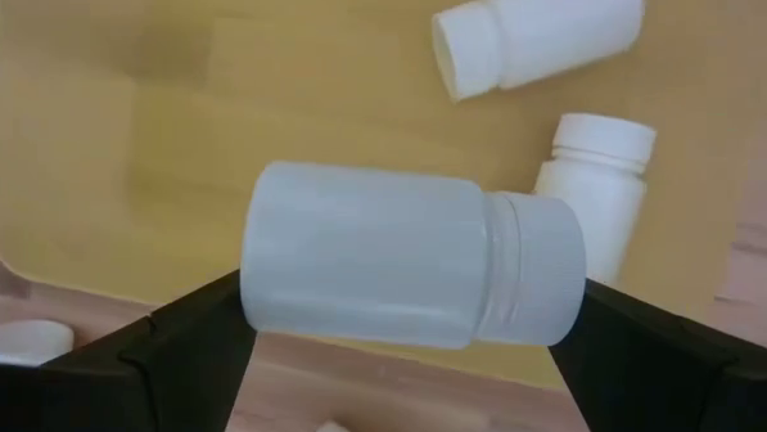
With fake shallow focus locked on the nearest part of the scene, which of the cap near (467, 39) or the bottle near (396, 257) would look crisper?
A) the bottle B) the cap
A

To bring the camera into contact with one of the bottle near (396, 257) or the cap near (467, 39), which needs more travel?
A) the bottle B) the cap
B

